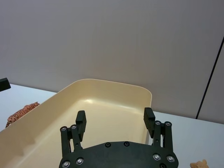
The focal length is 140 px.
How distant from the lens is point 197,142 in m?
0.328

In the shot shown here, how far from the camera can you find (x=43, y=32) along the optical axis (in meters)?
0.438

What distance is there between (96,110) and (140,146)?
331 mm

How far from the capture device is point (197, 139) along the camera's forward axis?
337mm

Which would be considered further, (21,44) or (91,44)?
(21,44)

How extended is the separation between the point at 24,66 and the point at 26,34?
0.134 meters

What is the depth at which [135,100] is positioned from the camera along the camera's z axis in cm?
42.6

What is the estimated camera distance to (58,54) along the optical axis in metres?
0.461

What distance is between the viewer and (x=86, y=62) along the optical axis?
17.30 inches

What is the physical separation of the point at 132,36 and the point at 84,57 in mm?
164

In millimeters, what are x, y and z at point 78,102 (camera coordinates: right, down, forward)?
(-109, 63, 455)

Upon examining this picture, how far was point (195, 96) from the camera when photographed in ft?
1.238

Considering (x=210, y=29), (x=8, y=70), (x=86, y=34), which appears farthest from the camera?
(x=8, y=70)

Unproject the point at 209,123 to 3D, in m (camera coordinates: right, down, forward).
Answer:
(0.274, 0.109, 0.383)

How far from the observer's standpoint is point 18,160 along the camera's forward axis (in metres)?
0.278

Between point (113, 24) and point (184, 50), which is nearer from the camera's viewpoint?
point (184, 50)

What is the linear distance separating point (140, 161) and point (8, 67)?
0.658 m

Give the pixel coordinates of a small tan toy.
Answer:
[198, 164]
